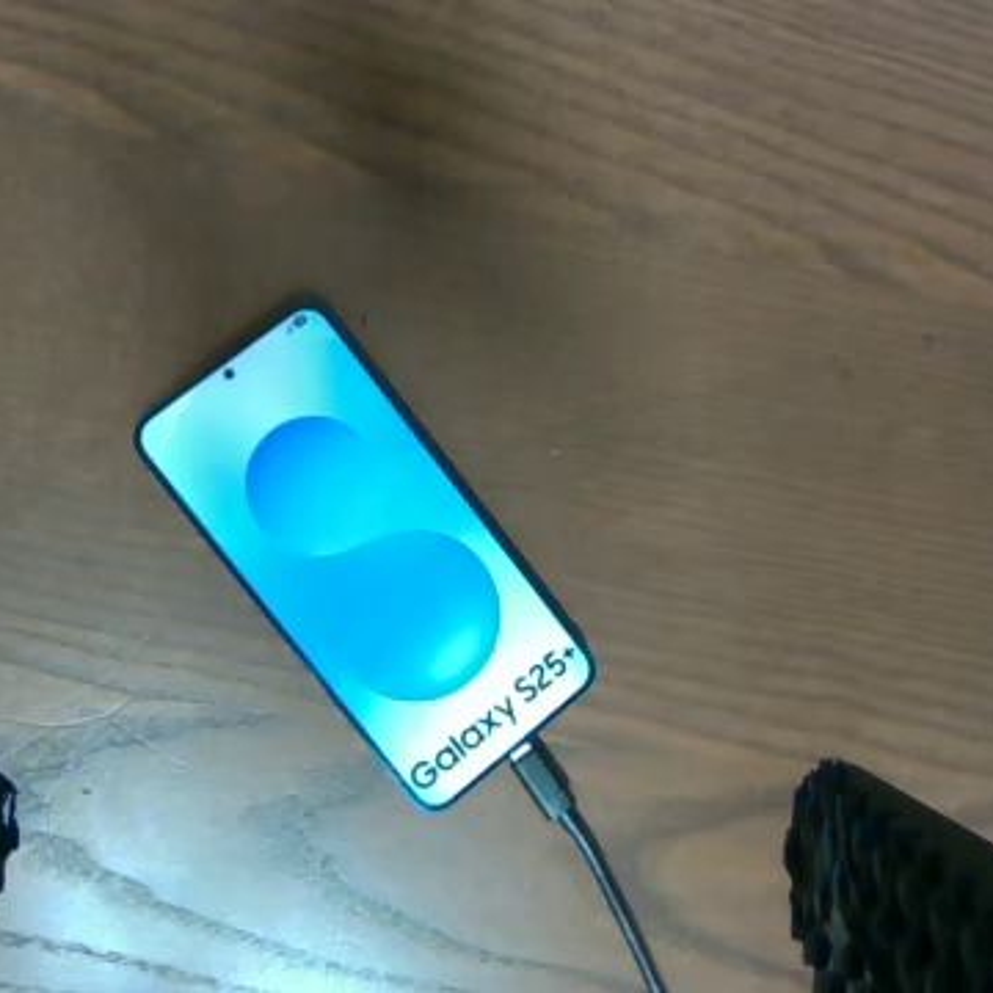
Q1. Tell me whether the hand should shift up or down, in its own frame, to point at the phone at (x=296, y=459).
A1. Down.

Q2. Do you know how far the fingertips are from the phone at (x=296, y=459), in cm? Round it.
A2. 20 cm.

